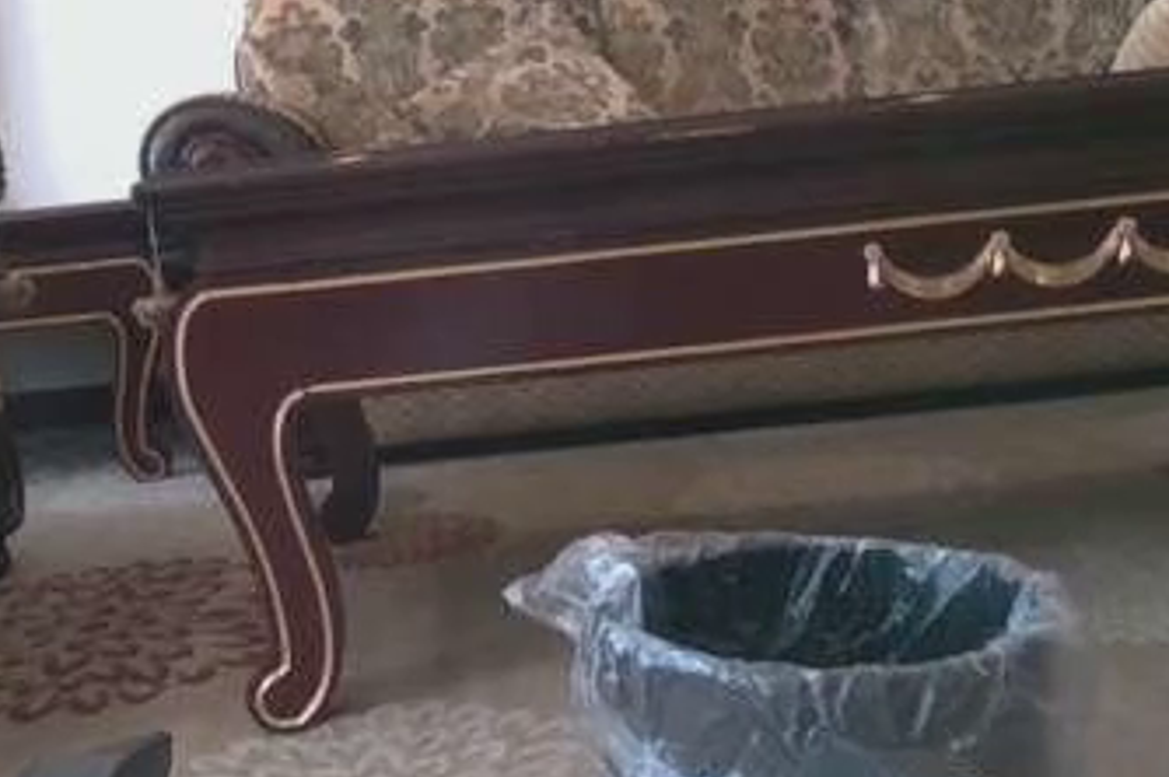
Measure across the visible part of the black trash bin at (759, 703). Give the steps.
Real span ~ 22.4 cm
Edge pixels: (575, 703), (1086, 703)
Apparent span = 1086 - 575 = 511 px
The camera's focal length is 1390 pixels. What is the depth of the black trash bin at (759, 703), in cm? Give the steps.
Distance = focal length * real span / apparent span = 1390 * 22.4 / 511 = 60.9 cm
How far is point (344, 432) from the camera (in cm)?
194.3
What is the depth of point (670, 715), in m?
0.612
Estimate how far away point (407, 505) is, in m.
2.123
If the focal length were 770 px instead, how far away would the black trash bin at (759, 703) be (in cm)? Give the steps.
Distance = focal length * real span / apparent span = 770 * 22.4 / 511 = 33.8 cm
